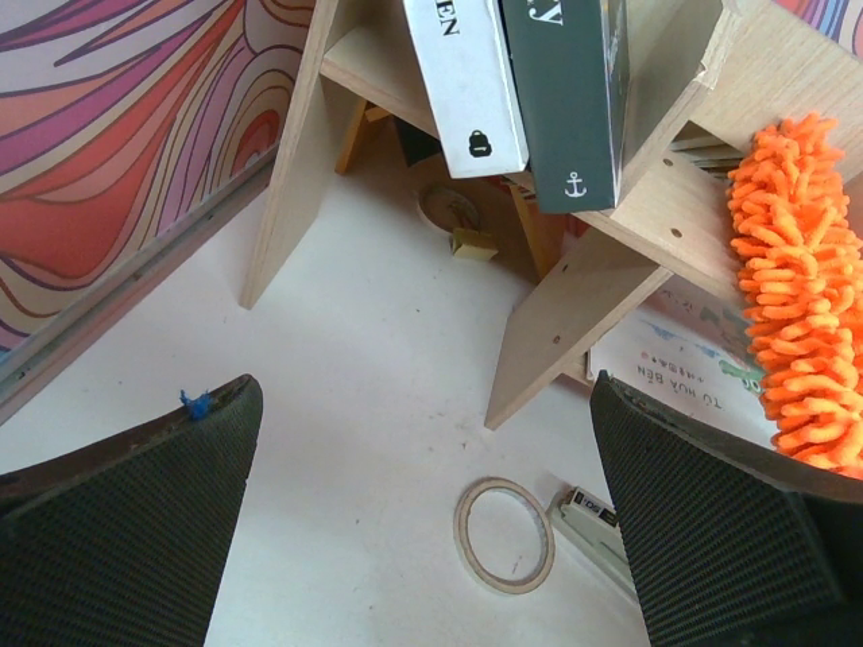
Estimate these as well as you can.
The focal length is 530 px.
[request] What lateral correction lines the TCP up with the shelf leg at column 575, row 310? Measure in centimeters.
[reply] Right by 12.3 cm
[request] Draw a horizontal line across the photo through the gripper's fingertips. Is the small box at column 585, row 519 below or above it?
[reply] Below
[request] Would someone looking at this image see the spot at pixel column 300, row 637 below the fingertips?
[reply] Yes
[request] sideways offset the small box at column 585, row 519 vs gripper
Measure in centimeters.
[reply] Right by 13.5 cm
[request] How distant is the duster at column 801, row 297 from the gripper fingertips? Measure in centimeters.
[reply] 26.3 cm
